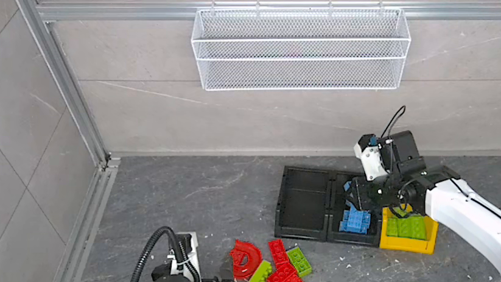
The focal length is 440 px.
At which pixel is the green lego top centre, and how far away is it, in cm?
(303, 267), 99.0 cm
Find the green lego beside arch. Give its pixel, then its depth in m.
(263, 271), 0.970 m
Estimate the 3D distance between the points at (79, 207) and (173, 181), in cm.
26.1
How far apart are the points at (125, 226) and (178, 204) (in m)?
0.137
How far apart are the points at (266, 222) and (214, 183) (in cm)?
19.5
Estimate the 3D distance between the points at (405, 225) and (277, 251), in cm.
31.0
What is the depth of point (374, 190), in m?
0.835
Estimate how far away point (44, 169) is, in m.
0.997
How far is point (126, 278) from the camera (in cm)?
99.4
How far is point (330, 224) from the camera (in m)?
1.011
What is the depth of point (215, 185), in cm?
116.6
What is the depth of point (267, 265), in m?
0.979
